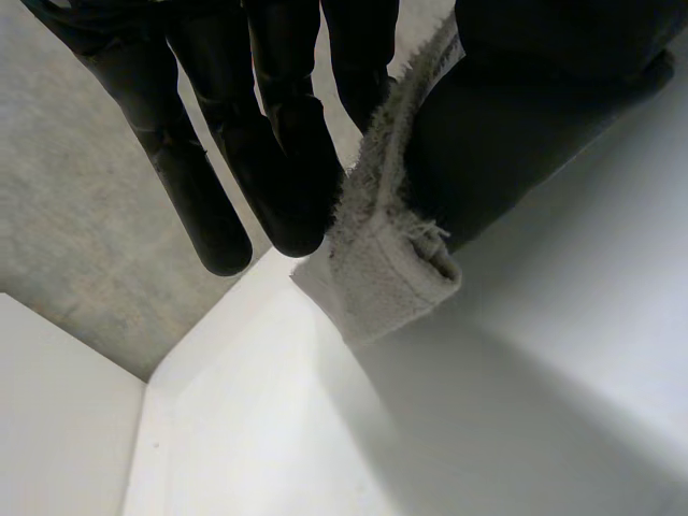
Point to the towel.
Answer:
(391, 270)

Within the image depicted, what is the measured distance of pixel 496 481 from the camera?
172 mm

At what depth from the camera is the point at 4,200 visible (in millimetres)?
507

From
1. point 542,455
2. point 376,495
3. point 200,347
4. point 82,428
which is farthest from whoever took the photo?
point 200,347

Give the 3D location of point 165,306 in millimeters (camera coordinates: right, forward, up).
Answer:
(-257, 601, -65)

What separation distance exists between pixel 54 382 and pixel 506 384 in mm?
482

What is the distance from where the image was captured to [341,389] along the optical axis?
0.927 ft

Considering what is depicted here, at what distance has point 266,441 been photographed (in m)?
0.300

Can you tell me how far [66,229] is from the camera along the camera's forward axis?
1.758ft

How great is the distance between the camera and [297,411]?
0.300 meters

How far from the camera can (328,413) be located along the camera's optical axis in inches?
10.81

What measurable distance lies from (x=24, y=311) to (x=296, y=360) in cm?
40.2

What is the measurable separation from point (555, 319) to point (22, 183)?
59.4 cm

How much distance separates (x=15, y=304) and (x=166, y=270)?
179mm

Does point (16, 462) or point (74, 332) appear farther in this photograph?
point (74, 332)

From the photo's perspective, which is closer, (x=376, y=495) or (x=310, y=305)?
(x=376, y=495)

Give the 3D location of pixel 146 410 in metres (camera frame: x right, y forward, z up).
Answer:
(-0.245, 0.518, -0.184)

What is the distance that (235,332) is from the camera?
0.483m
